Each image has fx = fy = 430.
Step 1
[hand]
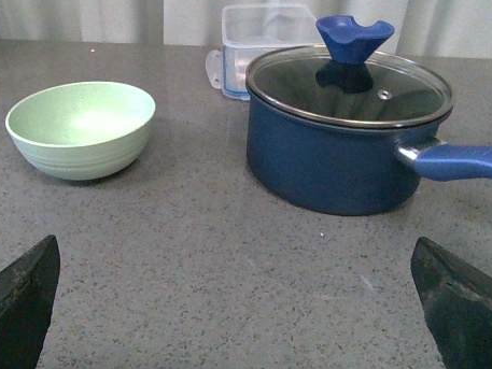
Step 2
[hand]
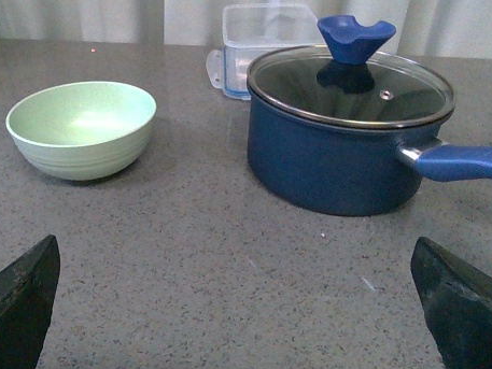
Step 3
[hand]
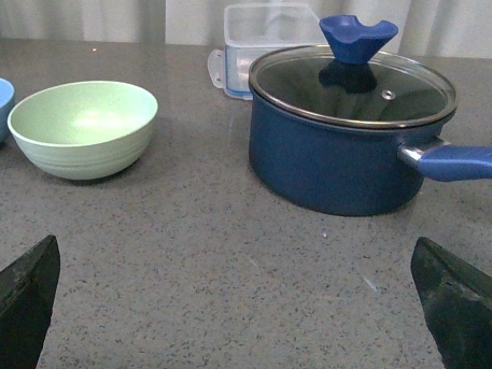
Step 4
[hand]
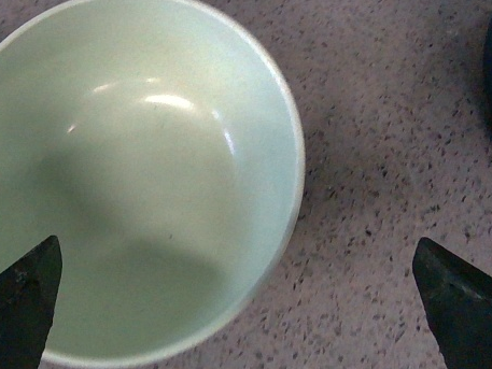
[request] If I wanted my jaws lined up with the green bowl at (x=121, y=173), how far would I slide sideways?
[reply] 4.1cm to the left
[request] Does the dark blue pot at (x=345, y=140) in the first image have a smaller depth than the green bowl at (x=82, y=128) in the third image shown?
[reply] Yes
